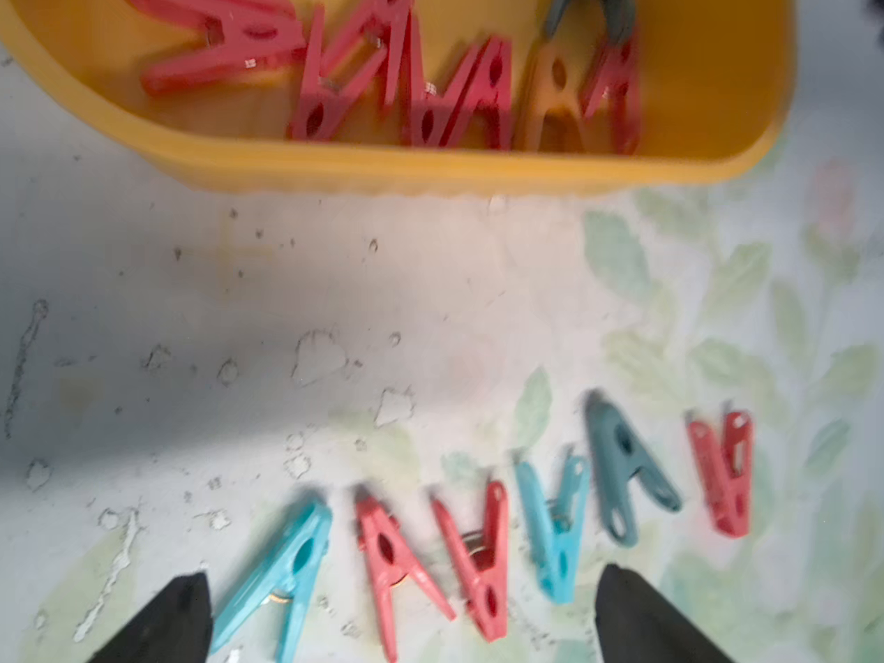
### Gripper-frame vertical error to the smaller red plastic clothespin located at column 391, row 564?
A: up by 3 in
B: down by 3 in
B

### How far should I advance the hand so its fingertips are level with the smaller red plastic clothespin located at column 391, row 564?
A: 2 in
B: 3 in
A

